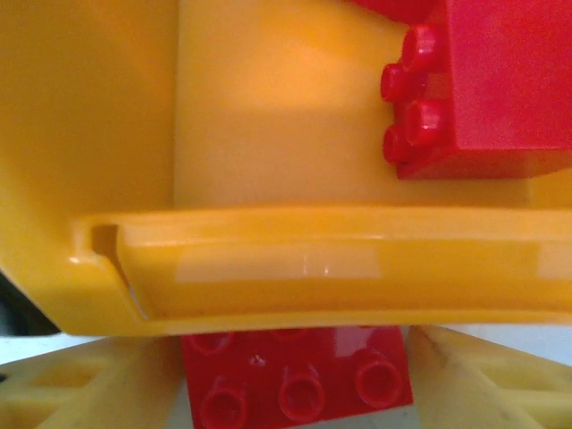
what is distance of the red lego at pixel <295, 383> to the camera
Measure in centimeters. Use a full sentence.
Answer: The red lego at pixel <295, 383> is at a depth of 7.2 centimeters.
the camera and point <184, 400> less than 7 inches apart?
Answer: yep
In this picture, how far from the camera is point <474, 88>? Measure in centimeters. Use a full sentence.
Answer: Point <474, 88> is at a depth of 6.7 centimeters.
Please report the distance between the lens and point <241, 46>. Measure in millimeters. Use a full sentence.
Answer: The camera sees point <241, 46> at a depth of 98 millimeters.
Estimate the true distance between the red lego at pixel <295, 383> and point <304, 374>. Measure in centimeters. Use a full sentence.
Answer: A string stretched from the red lego at pixel <295, 383> to point <304, 374> would measure 0.3 centimeters.
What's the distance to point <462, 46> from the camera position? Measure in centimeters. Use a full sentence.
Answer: The range from the camera to point <462, 46> is 6.8 centimeters.
